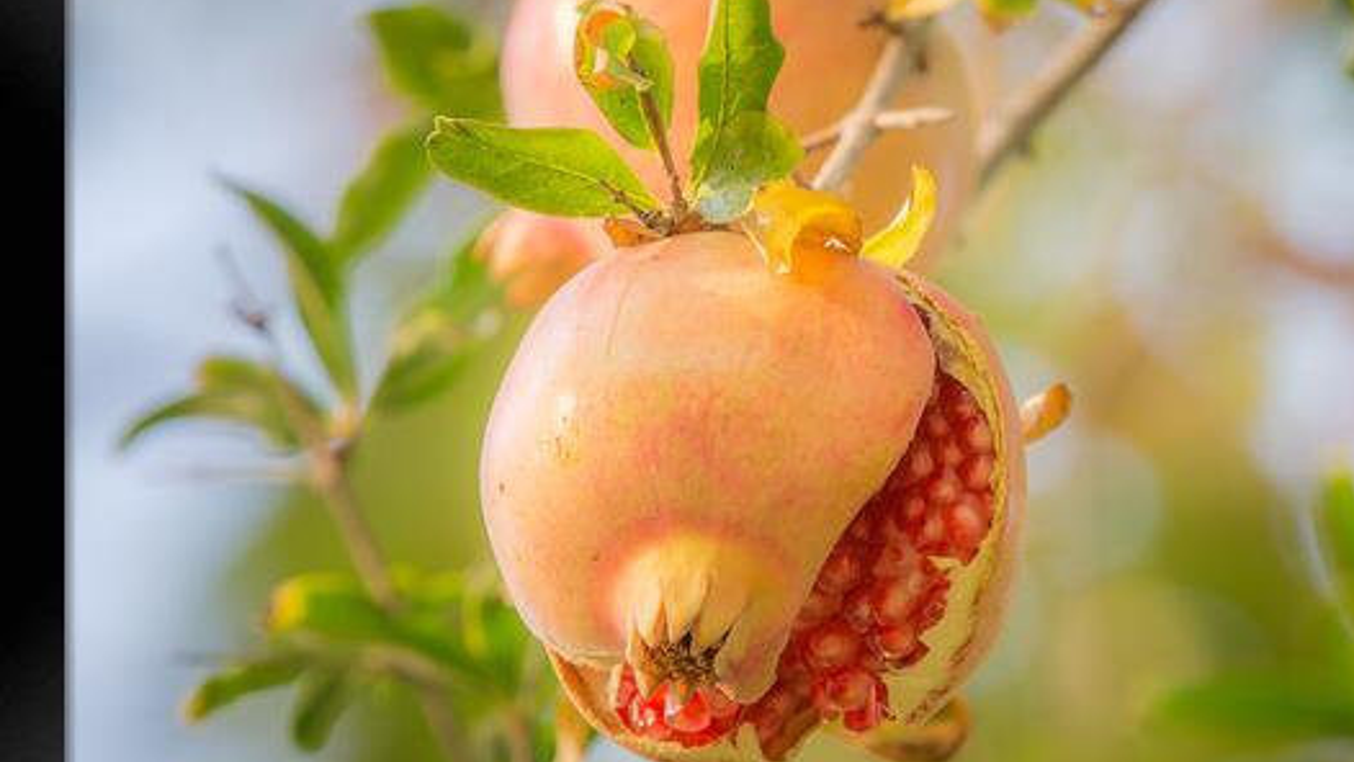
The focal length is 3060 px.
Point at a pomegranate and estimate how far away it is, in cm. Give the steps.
Position in the image: (755, 498)
Edges: (498, 405), (1007, 585)
Size in the image = √((1007 - 498)² + (585 - 405)²) = 540 px
Actual size ≈ 8.6 cm
Depth = focal length × actual size / size in the image = 3060 × 8.6 / 540 = 48.7 cm
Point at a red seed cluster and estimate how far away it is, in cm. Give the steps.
Position in the image: (861, 593)
Edges: (698, 745), (992, 433)
Size in the image = √((992 - 698)² + (745 - 433)²) = 429 px
Actual size ≈ 7.0 cm
Depth = focal length × actual size / size in the image = 3060 × 7.0 / 429 = 49.9 cm
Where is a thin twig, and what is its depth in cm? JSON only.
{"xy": [1092, 42], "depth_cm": 63.1}
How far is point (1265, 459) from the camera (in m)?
0.918
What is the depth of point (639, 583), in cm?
47.8
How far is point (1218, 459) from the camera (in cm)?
93.7
